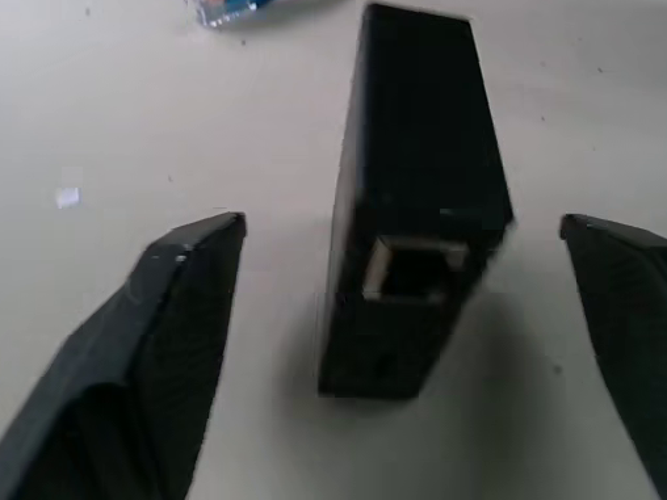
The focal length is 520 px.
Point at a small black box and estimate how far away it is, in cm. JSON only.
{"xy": [415, 202], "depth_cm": 7.5}
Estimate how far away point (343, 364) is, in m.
0.095
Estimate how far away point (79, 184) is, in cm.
14.0
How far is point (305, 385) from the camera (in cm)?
10.5
